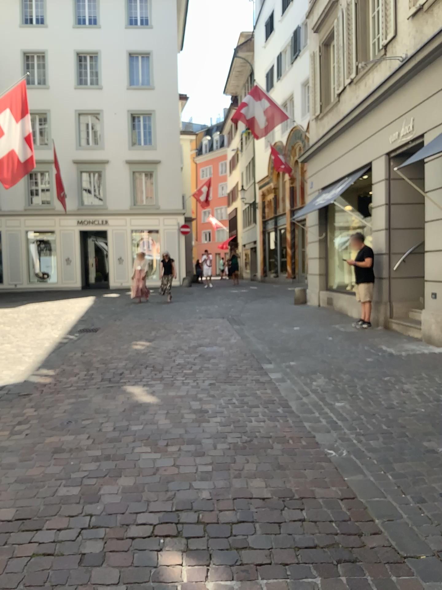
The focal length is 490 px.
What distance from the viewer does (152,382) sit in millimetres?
4941

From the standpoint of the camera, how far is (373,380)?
486cm

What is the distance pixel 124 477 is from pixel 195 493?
0.47 meters

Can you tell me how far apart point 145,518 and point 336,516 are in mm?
951

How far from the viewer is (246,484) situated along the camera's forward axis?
2.78 meters

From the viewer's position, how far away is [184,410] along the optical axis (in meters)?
4.09

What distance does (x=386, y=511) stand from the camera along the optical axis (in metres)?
2.51

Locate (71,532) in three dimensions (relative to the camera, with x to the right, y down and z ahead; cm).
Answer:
(-70, 112, 230)

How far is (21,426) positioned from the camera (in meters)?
3.81

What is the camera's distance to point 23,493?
269 centimetres

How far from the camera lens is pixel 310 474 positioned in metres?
2.92

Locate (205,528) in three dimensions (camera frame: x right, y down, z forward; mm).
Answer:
(-81, 1117, 2338)

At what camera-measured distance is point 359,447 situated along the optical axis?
335 centimetres

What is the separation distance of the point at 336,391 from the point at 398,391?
0.55 metres

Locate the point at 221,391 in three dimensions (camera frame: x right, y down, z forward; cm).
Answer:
(-1, 93, 464)
